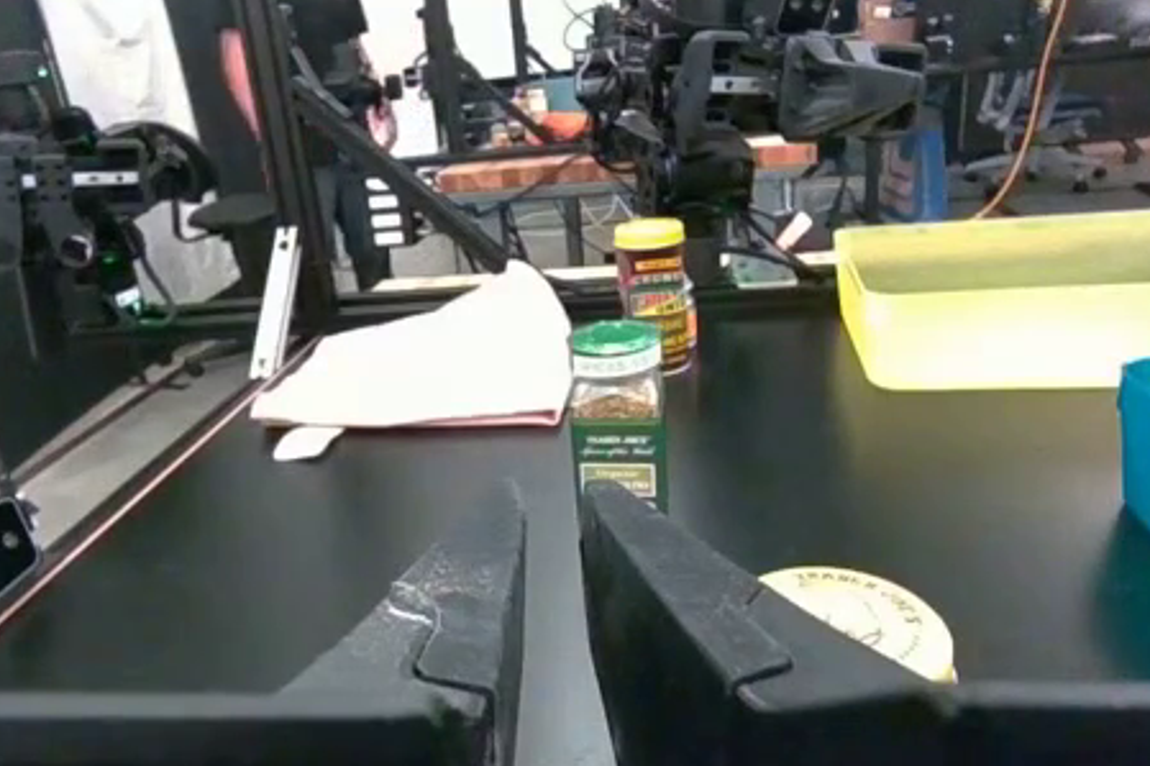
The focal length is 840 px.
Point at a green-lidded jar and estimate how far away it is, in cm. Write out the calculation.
Location: (621, 439)
Endpoints: (572, 418), (662, 415)
Size in pixels = √((662 − 572)² + (418 − 415)²) = 90 px
Real size ≈ 4.1 cm
Depth = focal length × real size / size in pixels = 840 × 4.1 / 90 = 38.3 cm
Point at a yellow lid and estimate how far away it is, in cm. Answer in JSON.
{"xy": [654, 231], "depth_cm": 58.8}
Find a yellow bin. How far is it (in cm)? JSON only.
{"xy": [1023, 301], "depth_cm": 50.0}
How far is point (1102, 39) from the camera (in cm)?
327.7
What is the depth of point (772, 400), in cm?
55.2
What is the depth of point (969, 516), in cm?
40.1
